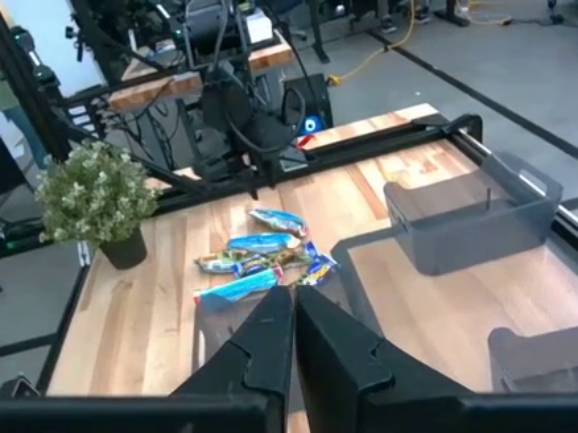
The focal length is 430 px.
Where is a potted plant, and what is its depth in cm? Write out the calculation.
Pixel: (98, 199)
Endpoints: (41, 177), (144, 218)
Span in the image = √((144 - 41)² + (218 - 177)²) = 111 px
Actual span ≈ 16.9 cm
Depth = focal length × actual span / span in the image = 430 × 16.9 / 111 = 65.5 cm
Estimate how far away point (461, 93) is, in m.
2.949
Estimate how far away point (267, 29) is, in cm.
180.3
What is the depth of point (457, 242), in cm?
54.0
